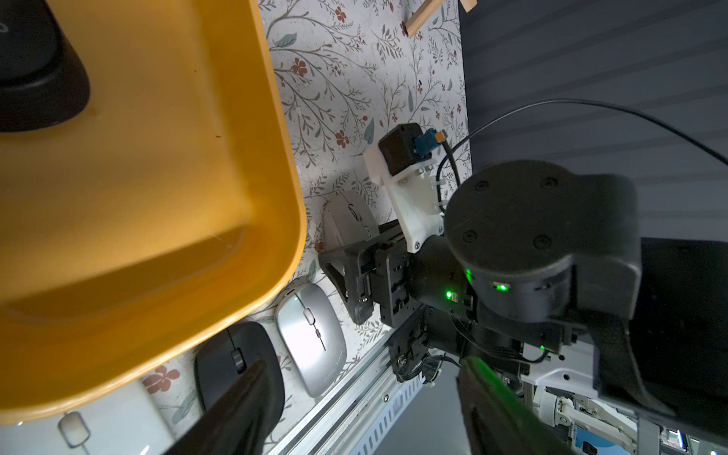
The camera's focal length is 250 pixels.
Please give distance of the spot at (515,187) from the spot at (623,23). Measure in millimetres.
about 532 millimetres
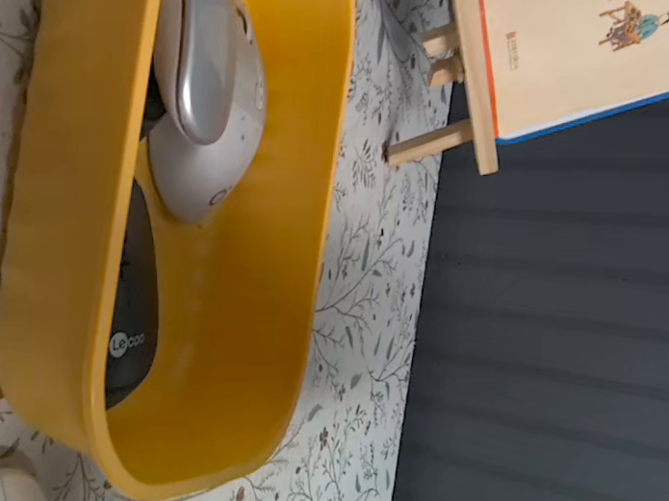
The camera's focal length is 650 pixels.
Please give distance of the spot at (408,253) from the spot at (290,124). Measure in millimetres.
about 404 millimetres
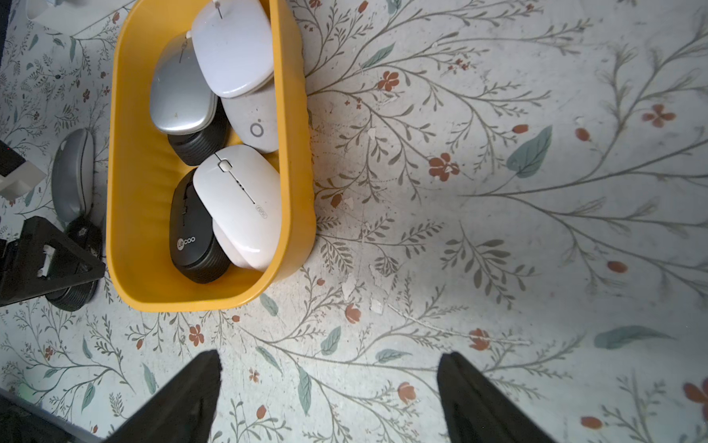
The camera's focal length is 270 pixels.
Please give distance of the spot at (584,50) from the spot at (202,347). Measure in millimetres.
about 357 millimetres
